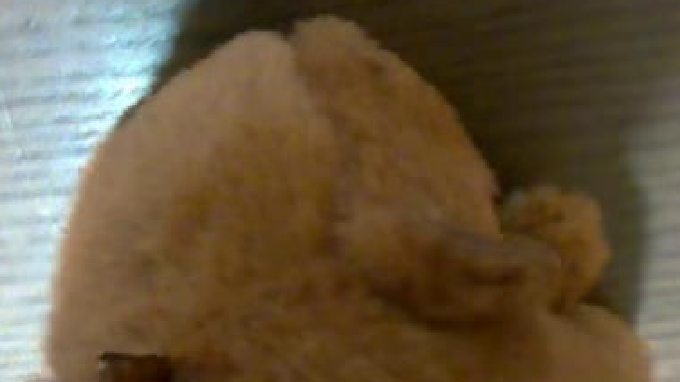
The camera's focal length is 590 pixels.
Need depth of the plush located at (334, 303) from the camera.

Somewhere near 5.4 cm.

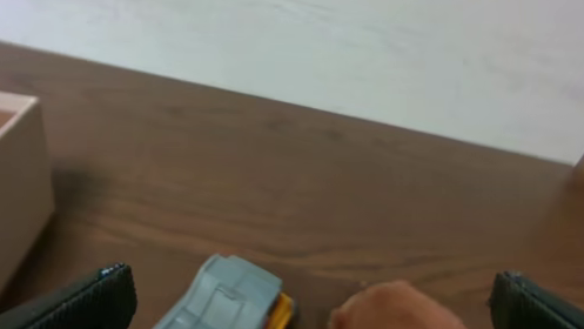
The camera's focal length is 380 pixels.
Need depth of the grey-yellow toy truck located at (219, 315) from the camera.

Somewhere near 19.9 cm.

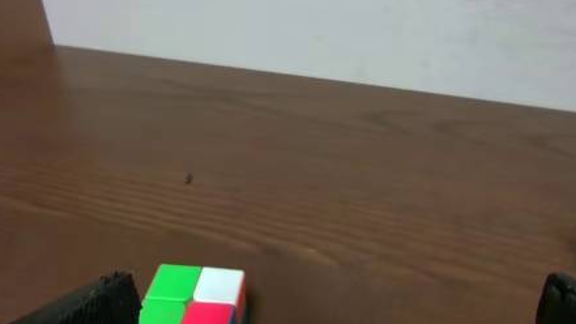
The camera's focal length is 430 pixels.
Need depth of the white wall located at (435, 0) from the camera.

Somewhere near 51.8 cm.

